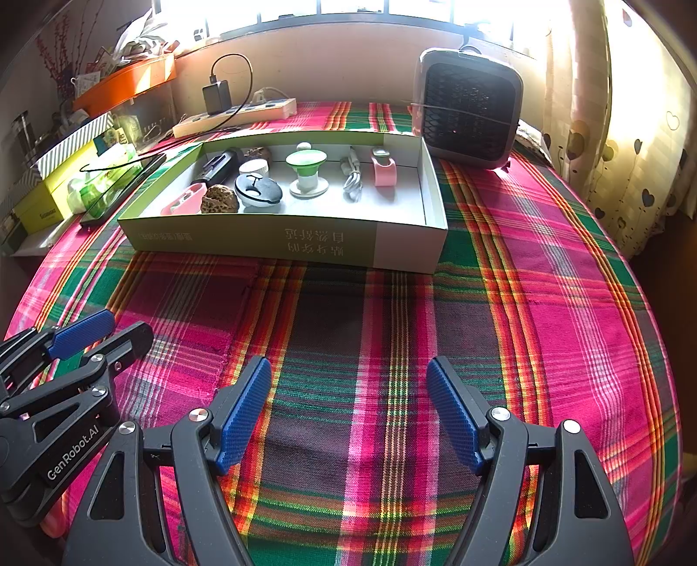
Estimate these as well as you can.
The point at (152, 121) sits 412 mm from the camera.
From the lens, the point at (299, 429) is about 105 mm away.
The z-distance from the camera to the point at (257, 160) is 222 mm.
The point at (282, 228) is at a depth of 142 mm.
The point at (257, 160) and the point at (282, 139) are 37 mm apart.
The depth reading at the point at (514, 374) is 116 mm.
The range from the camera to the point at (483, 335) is 131 mm.
